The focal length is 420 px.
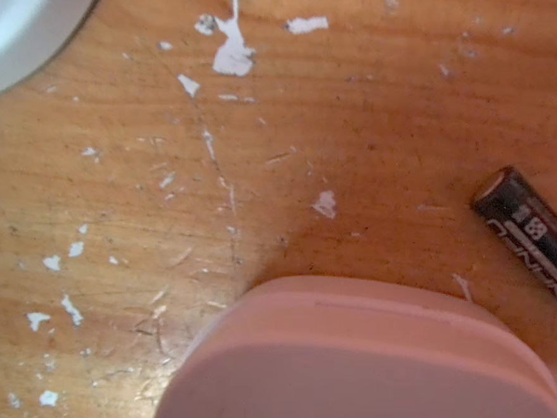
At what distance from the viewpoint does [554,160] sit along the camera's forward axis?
9.8 cm

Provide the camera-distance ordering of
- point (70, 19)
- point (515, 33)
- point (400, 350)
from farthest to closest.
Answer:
1. point (70, 19)
2. point (515, 33)
3. point (400, 350)

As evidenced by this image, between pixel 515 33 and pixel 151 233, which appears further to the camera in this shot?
pixel 151 233

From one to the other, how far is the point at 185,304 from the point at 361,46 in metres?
0.08

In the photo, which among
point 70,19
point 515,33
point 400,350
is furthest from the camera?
point 70,19

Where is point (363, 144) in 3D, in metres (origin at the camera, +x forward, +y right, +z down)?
(0.110, 0.023, -0.016)

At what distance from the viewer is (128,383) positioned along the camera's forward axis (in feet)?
0.44

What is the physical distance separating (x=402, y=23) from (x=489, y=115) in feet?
0.10

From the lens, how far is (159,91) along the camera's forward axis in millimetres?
122

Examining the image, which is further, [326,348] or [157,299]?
[157,299]

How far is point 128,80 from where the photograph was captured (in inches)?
4.86

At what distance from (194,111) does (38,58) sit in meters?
0.04

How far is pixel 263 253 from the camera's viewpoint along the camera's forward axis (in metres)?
0.12

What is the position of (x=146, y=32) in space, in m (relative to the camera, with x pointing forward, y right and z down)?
(0.121, -0.033, -0.043)

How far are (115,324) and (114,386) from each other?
0.02 meters

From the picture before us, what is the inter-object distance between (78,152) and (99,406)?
0.228 feet

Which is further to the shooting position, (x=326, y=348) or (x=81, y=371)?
(x=81, y=371)

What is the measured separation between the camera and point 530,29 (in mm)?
97

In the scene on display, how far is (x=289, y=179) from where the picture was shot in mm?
116

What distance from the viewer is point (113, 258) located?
130 mm

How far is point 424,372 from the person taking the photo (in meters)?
0.07

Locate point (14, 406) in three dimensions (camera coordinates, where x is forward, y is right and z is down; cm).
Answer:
(14.3, -7.7, 5.6)
